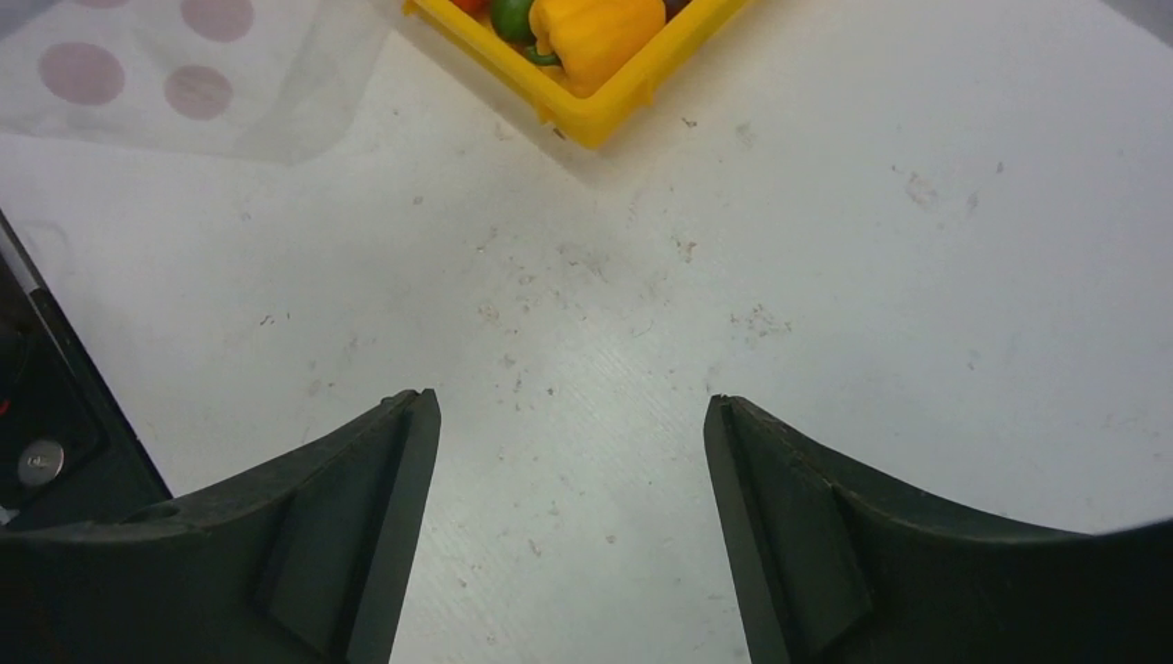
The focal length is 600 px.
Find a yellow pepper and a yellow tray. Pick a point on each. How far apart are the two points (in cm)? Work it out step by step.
Yellow pepper: pixel (592, 33), depth ≈ 36.9 cm
Yellow tray: pixel (592, 116), depth ≈ 36.1 cm
Difference in the image plane ≈ 5.4 cm
Depth difference = 36.9 − 36.1 = 0.8 cm
Total distance = √(difference in the image plane² + depth difference²) = √(5.4² + 0.8²) = 5.5 cm
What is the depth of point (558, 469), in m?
0.361
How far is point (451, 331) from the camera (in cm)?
39.0
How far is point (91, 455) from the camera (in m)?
0.380
